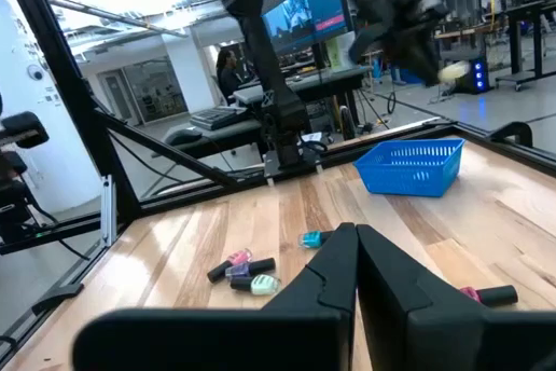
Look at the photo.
[INFO] gripper aim correction toward the black cap near [241, 283]: Left by 0.108 m, then down by 0.206 m
[INFO] the blue basket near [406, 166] lateral displacement from the fingertips: Right by 0.112 m
[INFO] the blue basket forward offset from the gripper tips along the tool axis: 0.396 m
[INFO] gripper advance needed to reach the black cap near [241, 283]: 0.246 m
